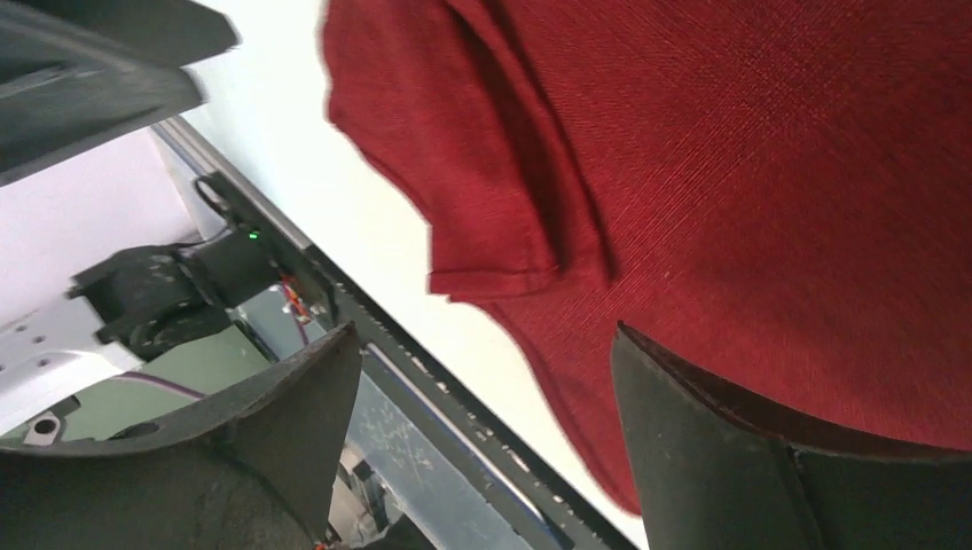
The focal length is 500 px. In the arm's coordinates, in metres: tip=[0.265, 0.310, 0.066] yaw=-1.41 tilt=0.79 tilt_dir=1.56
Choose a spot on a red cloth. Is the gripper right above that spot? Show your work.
Red cloth: pixel (680, 166)
Spot straight below the gripper: (585, 251)
Offset right in the image ≈ 0.022 m
Offset up in the image ≈ 0.044 m
Image right, in the arm's axes = (cos(yaw), sin(yaw)) = (cos(-1.41), sin(-1.41)) = (0.160, -0.987)
Image up, in the arm's axes = (-sin(yaw), cos(yaw)) = (0.987, 0.160)
Move = offset right × image right + offset up × image up = 0.022 × (0.160, -0.987) + 0.044 × (0.987, 0.160) = (0.047, -0.015) m
New position = tip + move = (0.265, 0.310) + (0.047, -0.015) = (0.312, 0.295) m
Length of the move = √(0.047² + (-0.015)²) = 0.049 m
Lined up (within 0.02 m)? 0.049 ≥ 0.02, so no
